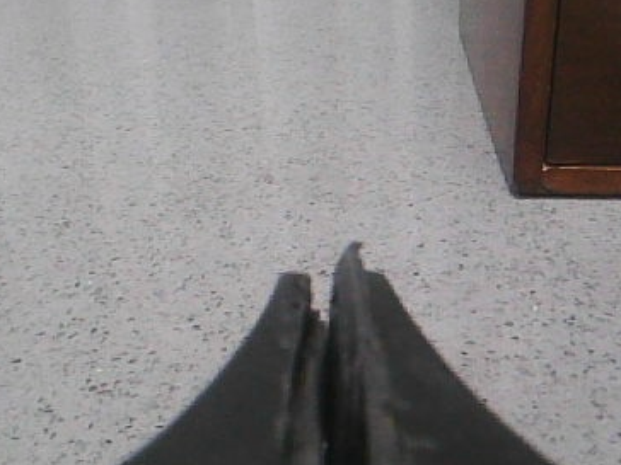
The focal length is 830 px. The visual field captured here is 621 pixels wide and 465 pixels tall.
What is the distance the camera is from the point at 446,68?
0.497 m

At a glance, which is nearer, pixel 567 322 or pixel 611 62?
pixel 567 322

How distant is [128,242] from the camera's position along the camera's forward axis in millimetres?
325

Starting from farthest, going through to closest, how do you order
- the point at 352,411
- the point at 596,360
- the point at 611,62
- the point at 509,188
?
the point at 509,188 > the point at 611,62 > the point at 596,360 > the point at 352,411

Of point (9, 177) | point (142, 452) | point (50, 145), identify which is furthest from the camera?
point (50, 145)

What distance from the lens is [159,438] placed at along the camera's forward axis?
0.256 ft

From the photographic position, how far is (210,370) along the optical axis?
0.256 m

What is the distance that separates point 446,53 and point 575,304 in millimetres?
282

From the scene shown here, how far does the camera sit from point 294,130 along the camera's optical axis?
0.419 metres

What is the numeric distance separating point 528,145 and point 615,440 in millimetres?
140

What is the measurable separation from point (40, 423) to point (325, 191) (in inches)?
6.20

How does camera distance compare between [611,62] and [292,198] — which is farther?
[292,198]

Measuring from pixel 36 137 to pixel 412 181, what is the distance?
0.633ft

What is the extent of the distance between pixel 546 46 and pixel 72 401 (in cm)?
20.8

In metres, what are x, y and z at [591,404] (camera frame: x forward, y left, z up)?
(0.237, -0.078, -0.047)

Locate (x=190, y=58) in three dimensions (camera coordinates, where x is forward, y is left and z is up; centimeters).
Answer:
(53.2, 7.8, 11.2)

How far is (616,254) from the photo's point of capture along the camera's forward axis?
30.4cm

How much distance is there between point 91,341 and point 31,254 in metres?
0.066

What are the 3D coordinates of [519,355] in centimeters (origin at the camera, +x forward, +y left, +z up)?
(25.7, -6.3, -3.7)

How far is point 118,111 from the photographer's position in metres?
0.452

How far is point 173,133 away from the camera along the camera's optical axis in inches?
16.57

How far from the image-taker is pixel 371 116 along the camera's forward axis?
1.416ft

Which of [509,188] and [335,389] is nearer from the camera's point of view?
[335,389]
